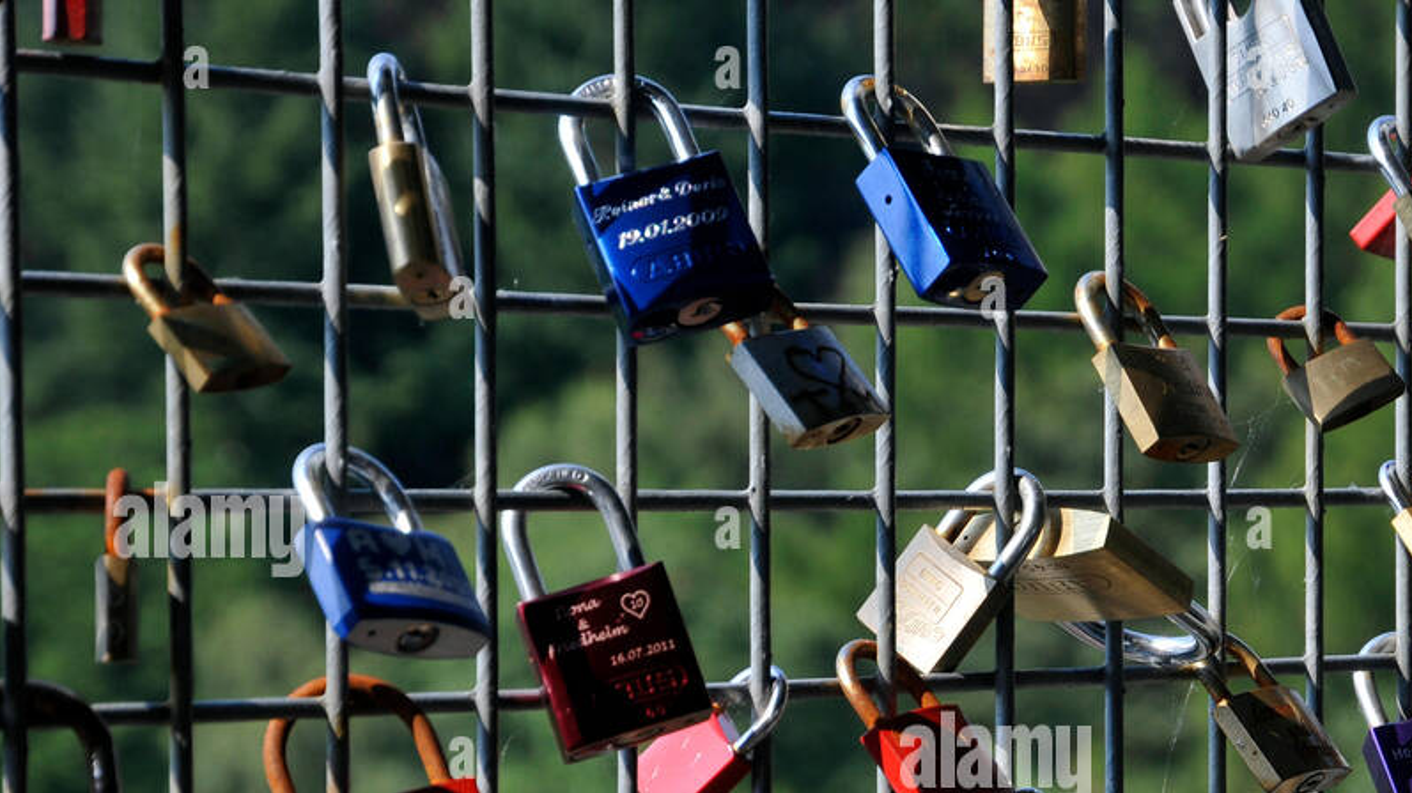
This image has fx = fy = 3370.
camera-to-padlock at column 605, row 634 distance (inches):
28.9
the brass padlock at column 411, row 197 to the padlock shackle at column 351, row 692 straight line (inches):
4.3
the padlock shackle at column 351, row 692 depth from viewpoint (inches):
29.1
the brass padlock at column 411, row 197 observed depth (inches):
28.2
